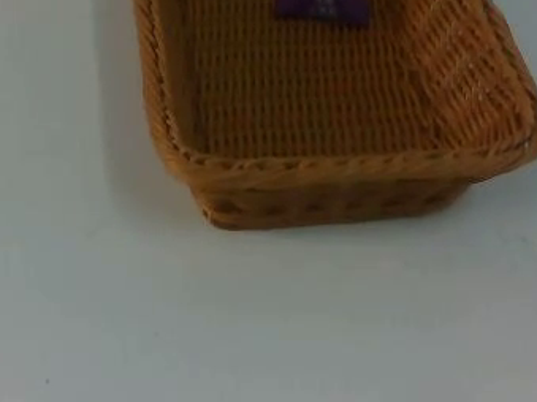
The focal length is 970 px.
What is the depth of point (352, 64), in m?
0.616
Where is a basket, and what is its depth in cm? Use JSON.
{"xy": [290, 121], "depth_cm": 58.0}
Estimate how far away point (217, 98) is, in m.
0.591
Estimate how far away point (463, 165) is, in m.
0.475
